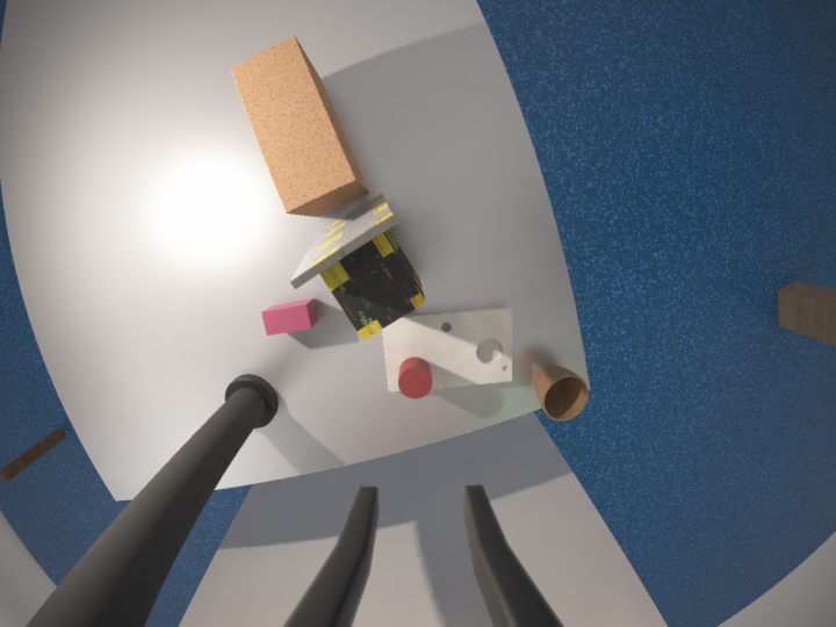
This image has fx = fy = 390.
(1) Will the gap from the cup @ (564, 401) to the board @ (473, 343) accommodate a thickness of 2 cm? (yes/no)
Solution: Yes
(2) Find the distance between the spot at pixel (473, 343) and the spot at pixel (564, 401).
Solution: 18 cm
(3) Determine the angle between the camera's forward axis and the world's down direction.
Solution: 13 degrees
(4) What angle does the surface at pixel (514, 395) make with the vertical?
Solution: 90 degrees
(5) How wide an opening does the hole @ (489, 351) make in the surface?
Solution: 4 cm
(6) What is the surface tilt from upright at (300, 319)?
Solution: 90 degrees
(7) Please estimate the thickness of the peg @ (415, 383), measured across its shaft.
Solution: 5 cm
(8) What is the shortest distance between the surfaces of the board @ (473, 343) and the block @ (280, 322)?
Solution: 9 cm
